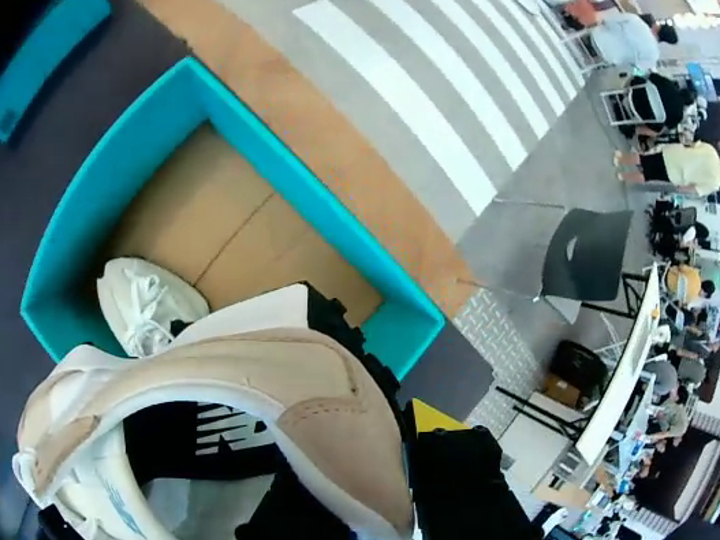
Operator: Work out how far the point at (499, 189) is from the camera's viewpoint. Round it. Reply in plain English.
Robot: From where the picture was taken, the point at (499, 189) is about 1.4 m away.
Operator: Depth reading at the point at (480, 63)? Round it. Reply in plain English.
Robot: Along the camera's viewing axis, the point at (480, 63) is 1.3 m out.
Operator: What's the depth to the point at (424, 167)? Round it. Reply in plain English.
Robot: From the look of it, the point at (424, 167) is 1.3 m from the camera.
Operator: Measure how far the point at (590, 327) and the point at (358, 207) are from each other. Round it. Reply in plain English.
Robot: The 3D distance between the point at (590, 327) and the point at (358, 207) comes to 2.4 m.
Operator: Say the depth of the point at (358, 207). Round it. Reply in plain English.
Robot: Along the camera's viewing axis, the point at (358, 207) is 1.2 m out.
